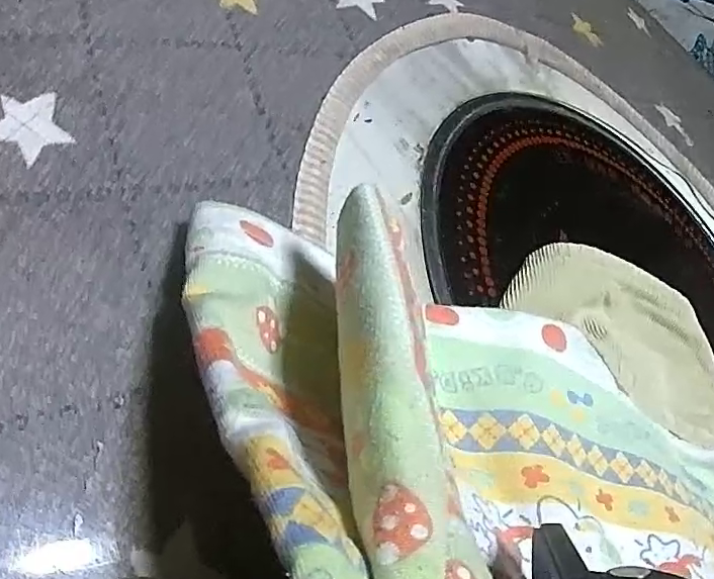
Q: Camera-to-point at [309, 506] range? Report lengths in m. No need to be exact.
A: 0.13
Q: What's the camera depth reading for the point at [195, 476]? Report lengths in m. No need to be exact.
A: 0.16
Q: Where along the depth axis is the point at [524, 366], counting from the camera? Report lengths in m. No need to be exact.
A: 0.20
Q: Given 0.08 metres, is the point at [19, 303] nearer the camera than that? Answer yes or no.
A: no
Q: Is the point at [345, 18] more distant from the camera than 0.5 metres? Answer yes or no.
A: no
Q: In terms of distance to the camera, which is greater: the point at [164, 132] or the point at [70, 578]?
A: point at [164, 132]
